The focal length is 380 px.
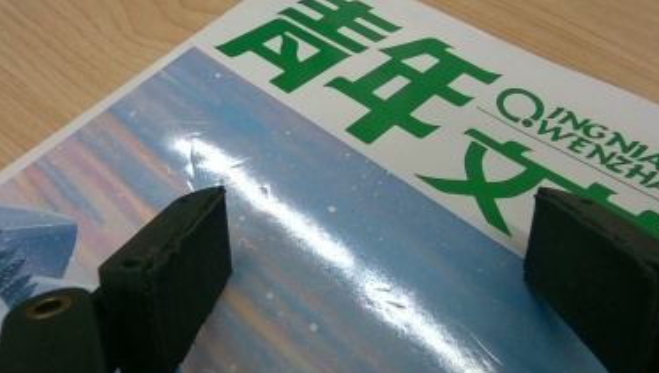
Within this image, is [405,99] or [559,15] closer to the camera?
[405,99]

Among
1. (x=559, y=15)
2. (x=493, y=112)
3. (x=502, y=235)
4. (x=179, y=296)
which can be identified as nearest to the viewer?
(x=179, y=296)

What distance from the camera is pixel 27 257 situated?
0.349 ft

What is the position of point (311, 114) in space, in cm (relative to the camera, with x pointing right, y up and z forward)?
(-0.6, 2.4, 12.7)

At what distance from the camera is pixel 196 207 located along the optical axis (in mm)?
81

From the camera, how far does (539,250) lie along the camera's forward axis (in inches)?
3.27

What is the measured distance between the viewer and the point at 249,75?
0.447ft

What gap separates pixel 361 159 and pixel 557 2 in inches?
5.42

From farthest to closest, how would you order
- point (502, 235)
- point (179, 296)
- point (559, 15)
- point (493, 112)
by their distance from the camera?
point (559, 15) → point (493, 112) → point (502, 235) → point (179, 296)

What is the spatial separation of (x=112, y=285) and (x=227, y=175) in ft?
0.19

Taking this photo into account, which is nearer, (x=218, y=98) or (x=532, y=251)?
(x=532, y=251)

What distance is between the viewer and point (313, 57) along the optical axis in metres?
0.14

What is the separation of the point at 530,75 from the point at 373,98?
57 mm

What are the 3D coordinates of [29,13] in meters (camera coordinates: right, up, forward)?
(-0.141, 0.081, 0.183)

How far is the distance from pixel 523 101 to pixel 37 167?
0.16 metres

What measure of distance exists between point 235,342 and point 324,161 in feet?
0.18

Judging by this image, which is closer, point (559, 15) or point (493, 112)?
point (493, 112)

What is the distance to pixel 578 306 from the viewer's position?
7.3cm

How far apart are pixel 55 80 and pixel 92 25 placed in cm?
3.4

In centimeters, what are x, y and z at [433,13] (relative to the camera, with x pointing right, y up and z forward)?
(4.1, 6.8, 14.9)

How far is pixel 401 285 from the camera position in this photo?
9.9cm

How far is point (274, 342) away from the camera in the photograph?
93 millimetres

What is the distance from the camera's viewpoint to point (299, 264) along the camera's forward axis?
10.3cm
